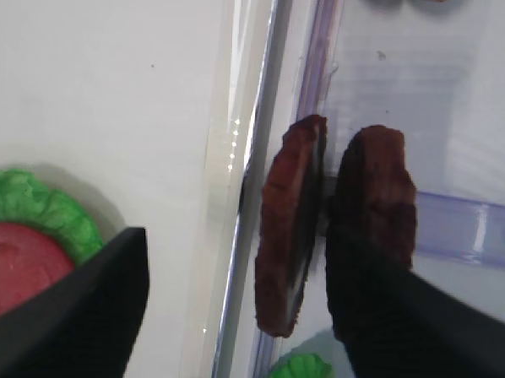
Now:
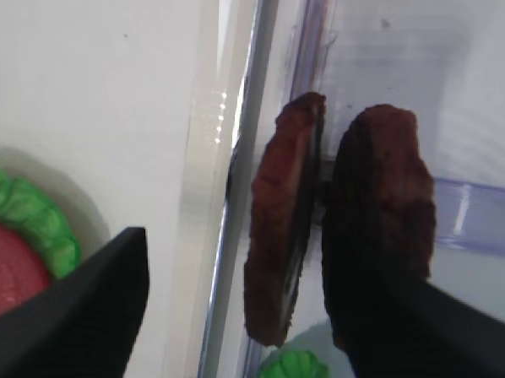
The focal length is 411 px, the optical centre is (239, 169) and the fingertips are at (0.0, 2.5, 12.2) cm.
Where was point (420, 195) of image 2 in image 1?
[403, 199]
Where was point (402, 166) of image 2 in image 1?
[388, 175]
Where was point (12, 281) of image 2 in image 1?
[48, 281]
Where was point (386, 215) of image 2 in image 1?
[374, 215]
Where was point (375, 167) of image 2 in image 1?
[367, 177]
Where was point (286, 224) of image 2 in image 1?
[290, 223]
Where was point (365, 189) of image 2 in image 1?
[358, 195]
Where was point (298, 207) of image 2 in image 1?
[301, 210]
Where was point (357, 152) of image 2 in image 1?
[354, 167]
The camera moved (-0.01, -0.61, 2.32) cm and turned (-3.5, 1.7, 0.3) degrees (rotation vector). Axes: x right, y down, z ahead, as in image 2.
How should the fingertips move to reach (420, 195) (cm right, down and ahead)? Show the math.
In image 1: (403, 199)
Lens distortion: small
With the camera's turn undone = (403, 199) rotated by (3.5, -1.7, -0.3) degrees = (389, 173)
Parallax in x = 389 - 420 = -31 px
Pixels from centre = 389 - 239 = 150 px
Depth = (focal length * move right - pixels from centre * move ahead) / parallax = (411 * (-0.01) - 150 * 2.32) / (-31) = (-4.11 - 348) / (-31) = -352.11 / (-31) = 11.4 cm
Right of the camera = (x - centre x) * depth / focal length = (420 - 239) * 11.4 / 411 = 5.0 cm
Down from the camera = (y - centre y) * depth / focal length = (195 - 169) * 11.4 / 411 = 0.7 cm
Offset = (right, down, depth) - fingertips = (5.0, 0.7, 11.4) - (0.0, 2.5, 12.2) = (5.0, -1.8, -0.8) cm
Between the fingers? no
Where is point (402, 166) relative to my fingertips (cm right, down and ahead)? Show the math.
In image 1: (388, 175)
Lens distortion: small
With the camera's turn undone = (388, 175) rotated by (3.5, -1.7, -0.3) degrees = (374, 149)
Parallax in x = 374 - 402 = -28 px
Pixels from centre = 374 - 239 = 135 px
Depth = (focal length * move right - pixels from centre * move ahead) / parallax = (411 * (-0.01) - 135 * 2.32) / (-28) = (-4.11 - 313.2) / (-28) = -317.31 / (-28) = 11.3 cm
Right of the camera = (x - centre x) * depth / focal length = (402 - 239) * 11.3 / 411 = 4.5 cm
Down from the camera = (y - centre y) * depth / focal length = (166 - 169) * 11.3 / 411 = -0.1 cm
Offset = (right, down, depth) - fingertips = (4.5, -0.1, 11.3) - (0.0, 2.5, 12.2) = (4.5, -2.6, -0.9) cm
Between the fingers? no
